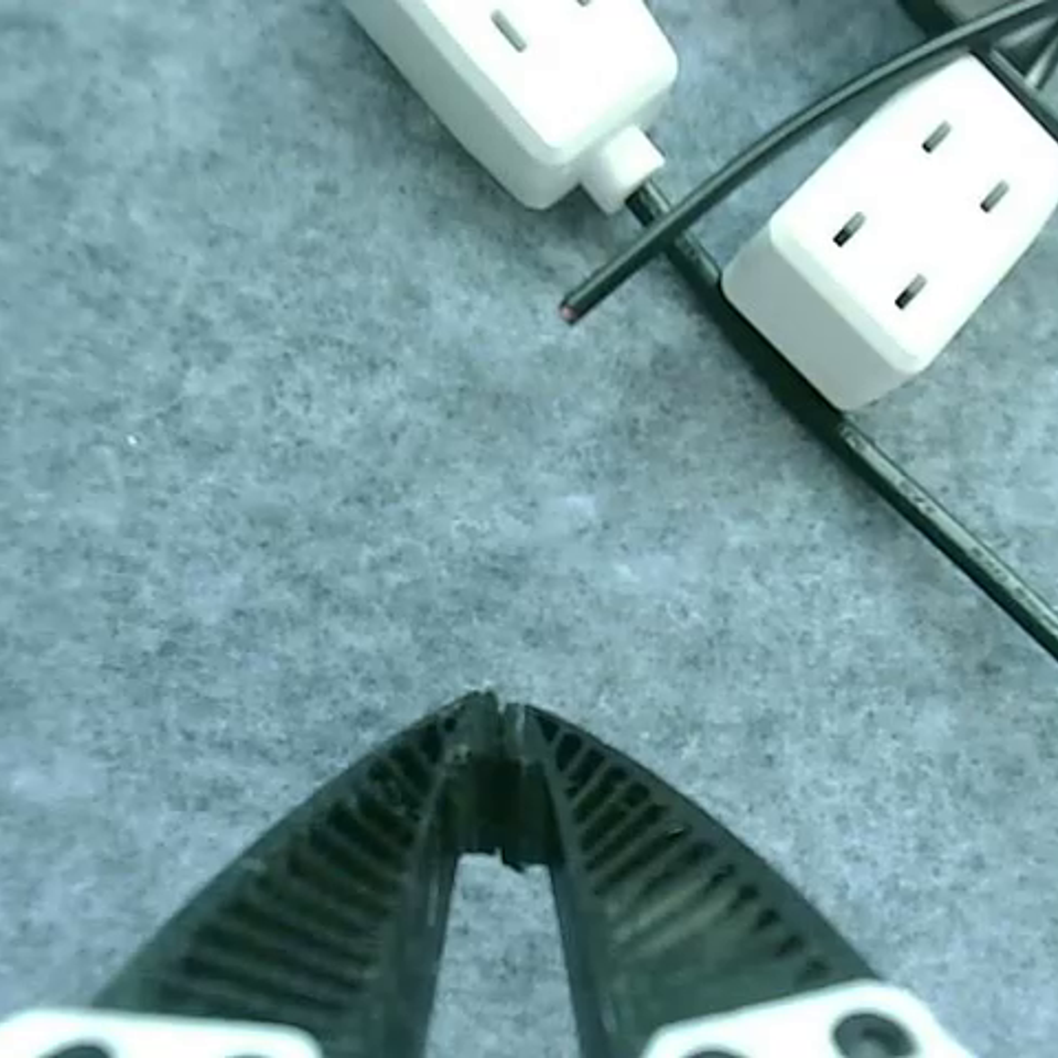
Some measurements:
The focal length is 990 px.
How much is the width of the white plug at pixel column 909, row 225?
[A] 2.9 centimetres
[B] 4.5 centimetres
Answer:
A
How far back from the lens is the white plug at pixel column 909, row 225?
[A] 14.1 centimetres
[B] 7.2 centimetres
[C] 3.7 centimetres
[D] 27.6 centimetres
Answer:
A
